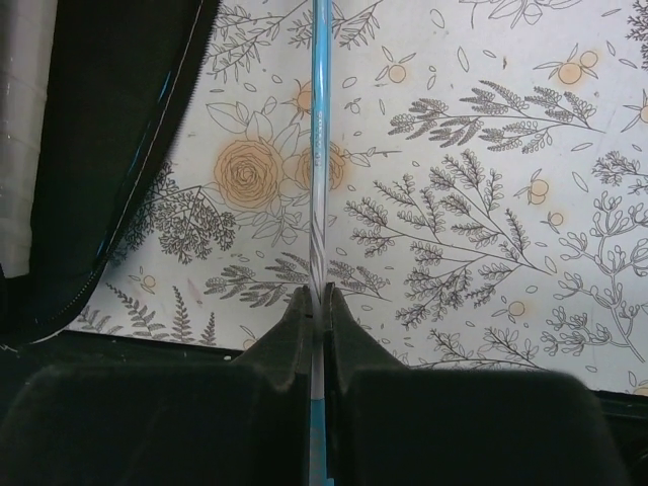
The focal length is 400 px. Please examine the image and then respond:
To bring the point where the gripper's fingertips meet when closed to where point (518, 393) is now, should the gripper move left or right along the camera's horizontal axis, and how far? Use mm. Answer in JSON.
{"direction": "right", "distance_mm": 18}

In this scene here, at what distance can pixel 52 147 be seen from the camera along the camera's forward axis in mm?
213

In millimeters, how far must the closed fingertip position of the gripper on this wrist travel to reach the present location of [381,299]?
92

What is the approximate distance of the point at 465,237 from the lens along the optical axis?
22.4 centimetres

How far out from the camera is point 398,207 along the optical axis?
0.224m

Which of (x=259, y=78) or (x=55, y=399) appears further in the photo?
(x=259, y=78)

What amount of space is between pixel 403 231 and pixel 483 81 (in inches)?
3.52

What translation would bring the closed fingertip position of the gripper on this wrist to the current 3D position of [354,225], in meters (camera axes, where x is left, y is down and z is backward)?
(-0.019, -0.032, -0.078)

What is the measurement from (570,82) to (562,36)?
2.3 cm

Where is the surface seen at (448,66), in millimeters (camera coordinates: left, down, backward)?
(-65, -96, -208)

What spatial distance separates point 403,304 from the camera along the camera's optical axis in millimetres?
233

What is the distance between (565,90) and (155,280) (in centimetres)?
25.4

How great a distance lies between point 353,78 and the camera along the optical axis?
0.213 m

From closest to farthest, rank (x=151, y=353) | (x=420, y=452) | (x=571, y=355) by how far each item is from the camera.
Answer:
1. (x=420, y=452)
2. (x=571, y=355)
3. (x=151, y=353)

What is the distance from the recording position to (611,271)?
0.221 meters

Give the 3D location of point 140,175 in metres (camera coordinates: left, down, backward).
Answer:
(0.104, -0.041, -0.224)

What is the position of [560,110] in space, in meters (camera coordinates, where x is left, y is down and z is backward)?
(-0.125, -0.072, -0.208)

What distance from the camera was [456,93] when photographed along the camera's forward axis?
0.691 feet

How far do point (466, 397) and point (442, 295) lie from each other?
20.7cm

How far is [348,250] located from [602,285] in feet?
0.476

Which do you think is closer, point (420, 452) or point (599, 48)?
point (420, 452)

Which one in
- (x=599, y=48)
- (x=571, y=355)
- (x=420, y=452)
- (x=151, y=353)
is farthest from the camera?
(x=151, y=353)

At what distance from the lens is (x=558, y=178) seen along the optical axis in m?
0.214

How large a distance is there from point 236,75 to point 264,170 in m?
0.054

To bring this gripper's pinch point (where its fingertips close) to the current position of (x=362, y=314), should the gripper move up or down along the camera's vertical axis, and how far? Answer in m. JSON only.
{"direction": "down", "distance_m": 0.021}

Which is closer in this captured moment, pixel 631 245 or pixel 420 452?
pixel 420 452

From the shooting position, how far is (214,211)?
23.2cm
